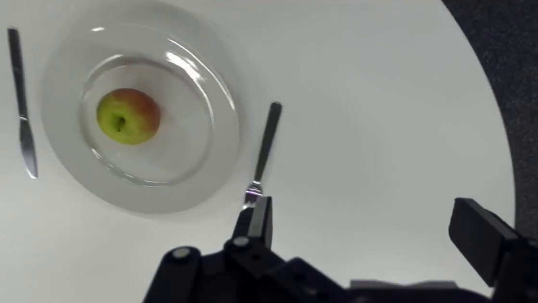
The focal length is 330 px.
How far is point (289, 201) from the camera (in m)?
0.502
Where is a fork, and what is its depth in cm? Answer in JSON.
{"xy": [267, 144], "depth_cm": 46.5}
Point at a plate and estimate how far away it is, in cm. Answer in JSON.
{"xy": [226, 139], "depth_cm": 44.5}
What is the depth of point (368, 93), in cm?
44.4
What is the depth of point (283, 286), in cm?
8.6
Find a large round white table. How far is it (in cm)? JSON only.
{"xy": [367, 116], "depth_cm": 45.5}
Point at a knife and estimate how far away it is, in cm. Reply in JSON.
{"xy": [22, 101], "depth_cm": 43.7}
